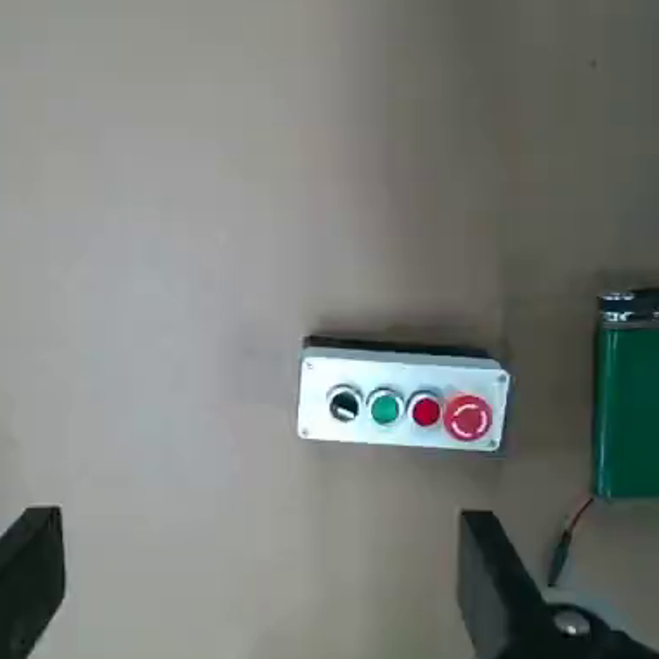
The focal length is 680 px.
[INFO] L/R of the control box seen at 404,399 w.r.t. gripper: right
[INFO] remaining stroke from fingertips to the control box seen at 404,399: 39 cm
